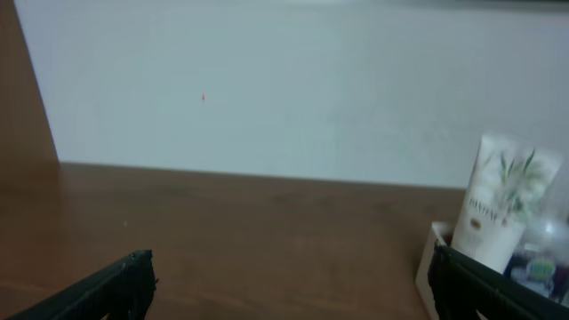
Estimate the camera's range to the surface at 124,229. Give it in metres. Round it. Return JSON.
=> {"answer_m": 0.45}
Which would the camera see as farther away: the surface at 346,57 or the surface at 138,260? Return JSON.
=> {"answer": "surface at 346,57"}
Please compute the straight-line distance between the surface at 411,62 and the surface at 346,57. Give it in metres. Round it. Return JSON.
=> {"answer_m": 0.12}
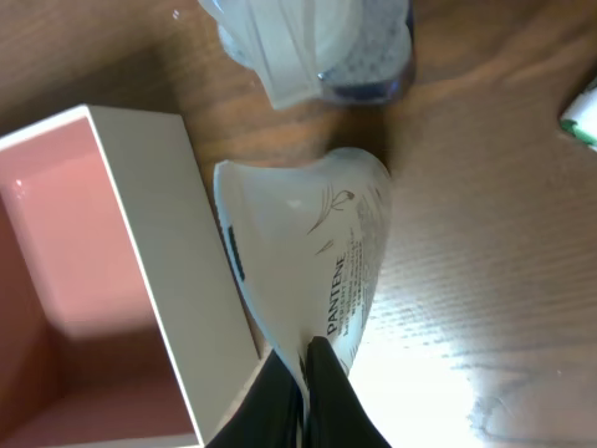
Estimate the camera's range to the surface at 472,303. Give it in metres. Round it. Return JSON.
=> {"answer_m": 0.26}
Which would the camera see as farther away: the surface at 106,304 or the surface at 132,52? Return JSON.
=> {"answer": "surface at 106,304"}
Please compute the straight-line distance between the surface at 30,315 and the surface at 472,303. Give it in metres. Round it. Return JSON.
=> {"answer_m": 0.34}
